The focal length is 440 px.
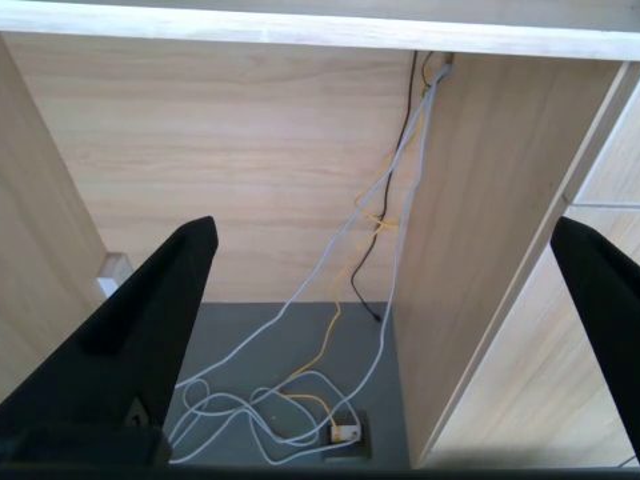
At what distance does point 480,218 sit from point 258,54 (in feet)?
1.59

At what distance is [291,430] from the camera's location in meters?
1.04

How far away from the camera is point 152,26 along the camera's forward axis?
27.7cm

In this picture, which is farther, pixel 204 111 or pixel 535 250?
pixel 204 111

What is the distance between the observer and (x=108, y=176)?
0.97 m

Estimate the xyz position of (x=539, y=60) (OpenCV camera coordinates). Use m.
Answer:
(0.216, -0.176, 0.430)

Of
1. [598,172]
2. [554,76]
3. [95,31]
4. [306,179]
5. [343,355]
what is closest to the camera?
[95,31]

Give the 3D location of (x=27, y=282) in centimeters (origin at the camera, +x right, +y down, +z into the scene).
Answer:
(-51.9, 7.6, 84.7)

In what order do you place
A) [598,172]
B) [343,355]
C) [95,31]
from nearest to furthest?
[95,31]
[598,172]
[343,355]

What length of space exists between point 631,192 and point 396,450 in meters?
0.84

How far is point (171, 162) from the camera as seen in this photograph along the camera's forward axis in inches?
37.12

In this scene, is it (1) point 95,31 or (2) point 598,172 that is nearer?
(1) point 95,31

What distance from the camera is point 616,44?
27.1 cm

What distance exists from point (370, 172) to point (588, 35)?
67.7 cm

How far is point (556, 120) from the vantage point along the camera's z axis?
390 mm

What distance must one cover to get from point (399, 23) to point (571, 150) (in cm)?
19.4

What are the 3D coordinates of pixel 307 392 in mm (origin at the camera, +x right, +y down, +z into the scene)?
(-27, 373, 1085)

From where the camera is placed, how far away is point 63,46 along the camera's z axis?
0.80 metres

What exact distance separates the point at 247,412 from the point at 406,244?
54.2cm

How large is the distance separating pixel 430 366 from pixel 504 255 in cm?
39.1

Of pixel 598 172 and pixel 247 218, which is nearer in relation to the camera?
pixel 598 172

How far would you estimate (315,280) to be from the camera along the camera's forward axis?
1.20 metres

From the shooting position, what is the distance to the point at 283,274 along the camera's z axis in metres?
1.18
